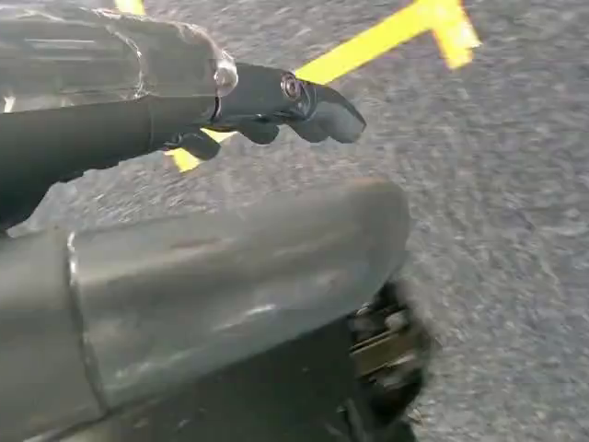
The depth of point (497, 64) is 601mm.
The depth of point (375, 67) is 660mm.
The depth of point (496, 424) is 586mm.
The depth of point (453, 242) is 610mm.
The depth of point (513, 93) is 592mm.
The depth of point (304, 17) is 706mm.
